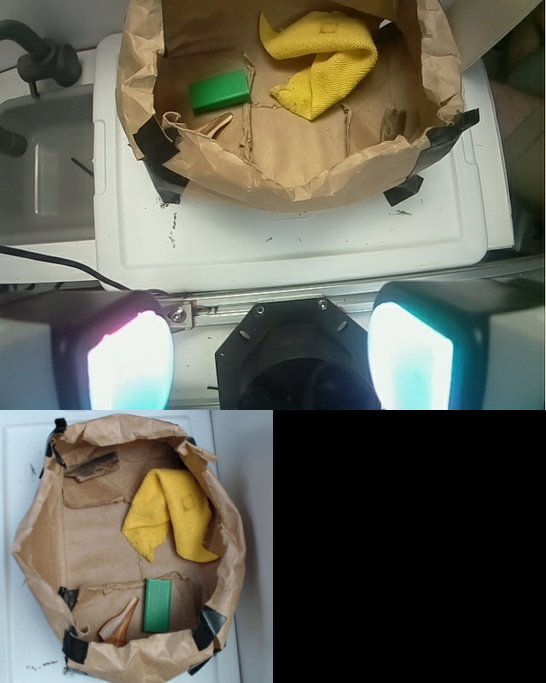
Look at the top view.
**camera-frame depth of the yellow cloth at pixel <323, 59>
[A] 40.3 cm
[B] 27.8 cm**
B

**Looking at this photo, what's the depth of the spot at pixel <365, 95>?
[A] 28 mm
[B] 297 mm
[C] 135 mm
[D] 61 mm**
B

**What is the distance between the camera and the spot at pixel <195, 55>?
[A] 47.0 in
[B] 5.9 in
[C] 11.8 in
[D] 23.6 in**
C

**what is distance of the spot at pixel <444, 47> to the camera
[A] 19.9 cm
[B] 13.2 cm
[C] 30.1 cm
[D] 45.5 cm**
A

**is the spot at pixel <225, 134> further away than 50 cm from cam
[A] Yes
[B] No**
B

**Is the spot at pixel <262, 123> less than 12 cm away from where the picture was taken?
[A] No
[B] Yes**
A

